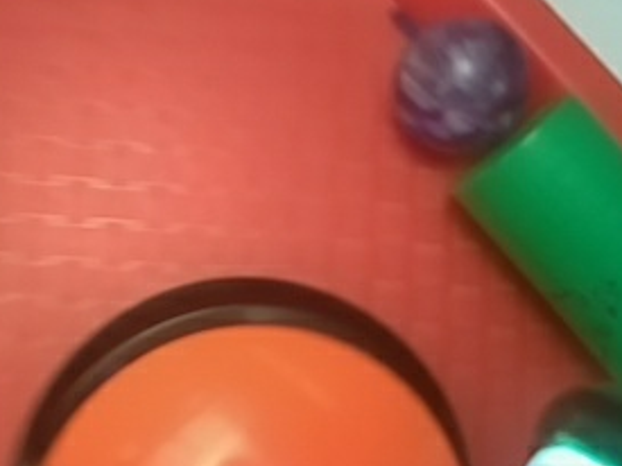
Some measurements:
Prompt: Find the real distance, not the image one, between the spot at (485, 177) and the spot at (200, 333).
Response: They're about 6.2 cm apart.

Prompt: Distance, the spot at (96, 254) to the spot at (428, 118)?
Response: About 7.3 cm apart.

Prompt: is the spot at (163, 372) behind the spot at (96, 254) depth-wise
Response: no

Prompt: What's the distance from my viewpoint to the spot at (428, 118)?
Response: I'd say 14.9 cm.

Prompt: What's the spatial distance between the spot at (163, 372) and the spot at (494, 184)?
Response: They're about 7.0 cm apart.

